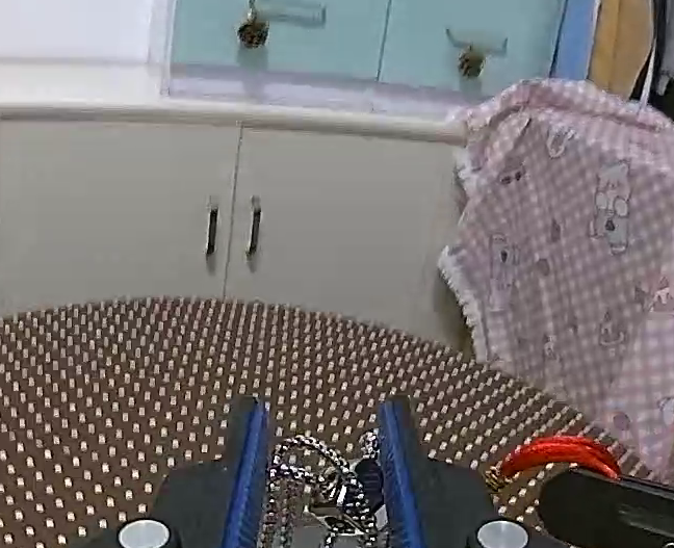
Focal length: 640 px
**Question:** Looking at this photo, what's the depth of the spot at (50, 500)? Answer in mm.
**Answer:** About 290 millimetres

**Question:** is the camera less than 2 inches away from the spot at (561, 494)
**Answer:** No

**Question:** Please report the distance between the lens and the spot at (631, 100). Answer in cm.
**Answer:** About 118.6 centimetres

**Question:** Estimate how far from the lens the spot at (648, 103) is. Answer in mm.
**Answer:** About 1224 millimetres

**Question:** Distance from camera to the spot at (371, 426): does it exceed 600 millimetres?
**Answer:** No

